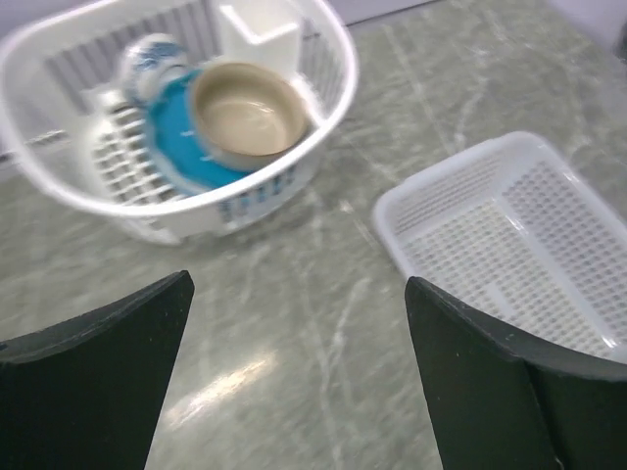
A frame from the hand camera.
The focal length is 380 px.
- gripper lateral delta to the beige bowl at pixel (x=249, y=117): 85 mm left
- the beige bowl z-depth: 524 mm
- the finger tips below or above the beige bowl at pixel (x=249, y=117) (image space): below
